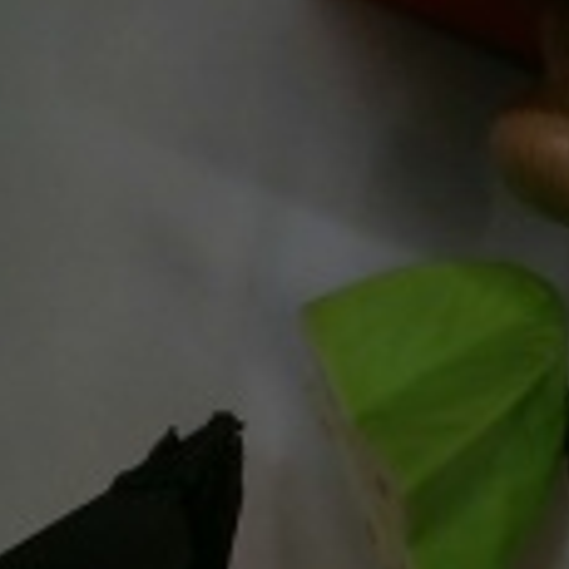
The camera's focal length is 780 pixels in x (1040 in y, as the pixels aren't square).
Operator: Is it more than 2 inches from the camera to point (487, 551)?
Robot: Yes.
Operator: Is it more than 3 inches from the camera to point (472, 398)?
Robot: Yes.
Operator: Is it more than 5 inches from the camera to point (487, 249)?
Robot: Yes.
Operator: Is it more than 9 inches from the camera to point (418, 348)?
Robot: No.
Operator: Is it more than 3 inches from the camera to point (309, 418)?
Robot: Yes.
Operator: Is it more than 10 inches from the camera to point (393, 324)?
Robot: No.
